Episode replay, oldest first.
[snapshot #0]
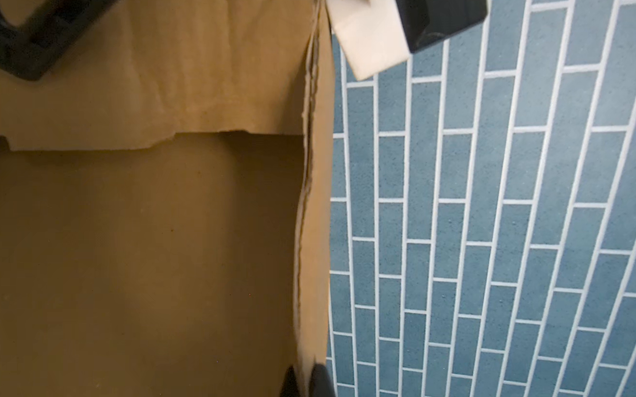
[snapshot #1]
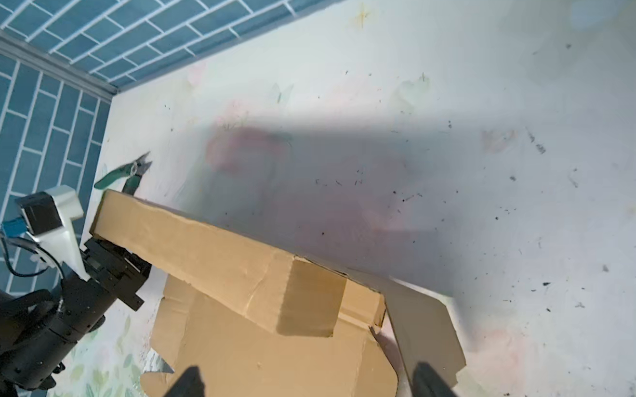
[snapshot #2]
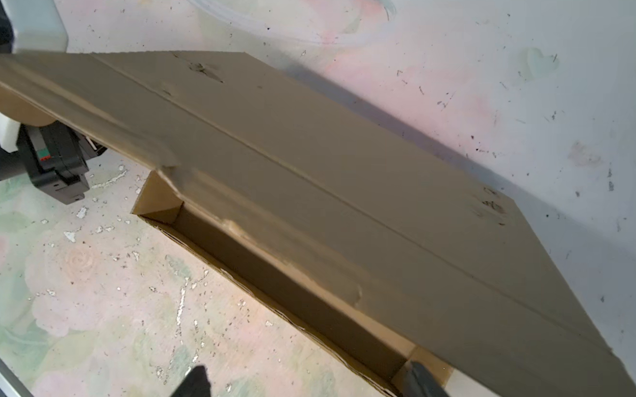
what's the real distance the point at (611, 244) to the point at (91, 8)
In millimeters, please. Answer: It's about 624 millimetres.
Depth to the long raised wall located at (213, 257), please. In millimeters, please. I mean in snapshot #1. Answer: Around 246 millimetres.
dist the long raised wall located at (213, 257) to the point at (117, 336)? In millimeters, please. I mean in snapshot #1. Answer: Roughly 452 millimetres.
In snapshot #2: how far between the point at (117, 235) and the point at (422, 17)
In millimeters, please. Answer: About 405 millimetres apart.
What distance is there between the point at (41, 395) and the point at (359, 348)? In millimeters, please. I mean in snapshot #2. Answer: Roughly 305 millimetres in a straight line.
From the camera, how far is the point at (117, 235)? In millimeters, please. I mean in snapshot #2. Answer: Around 330 millimetres.
